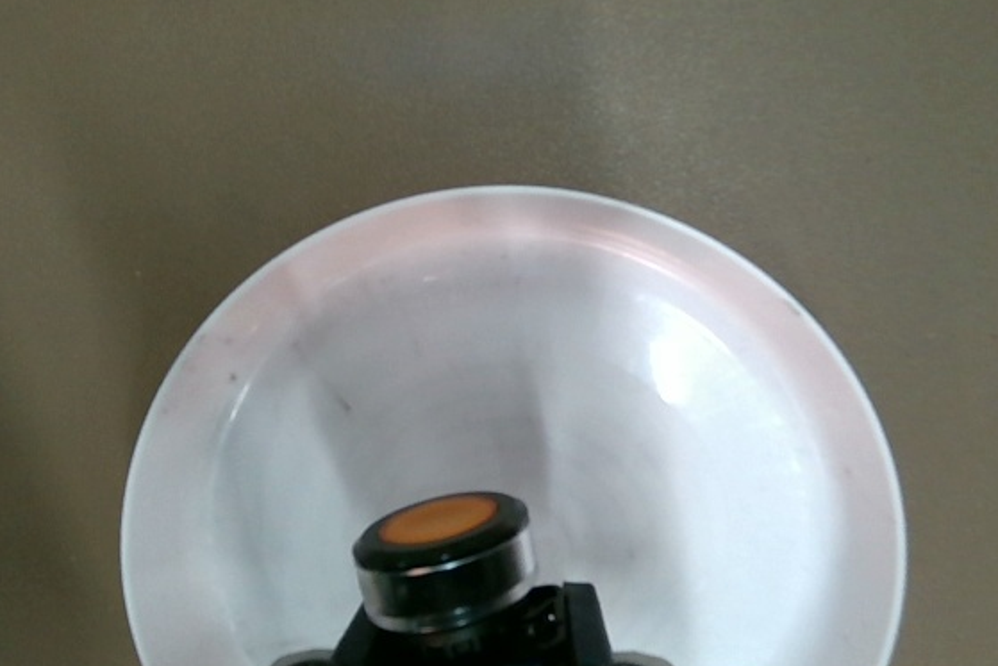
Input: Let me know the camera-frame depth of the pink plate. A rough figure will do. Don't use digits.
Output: One hundred sixty-nine millimetres.
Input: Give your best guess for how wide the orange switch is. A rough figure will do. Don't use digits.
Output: Thirty-three millimetres.
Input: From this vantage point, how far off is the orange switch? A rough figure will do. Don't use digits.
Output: One hundred twenty-three millimetres.
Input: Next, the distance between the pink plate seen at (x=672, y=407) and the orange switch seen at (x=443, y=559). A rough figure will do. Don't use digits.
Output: Seventy-two millimetres.
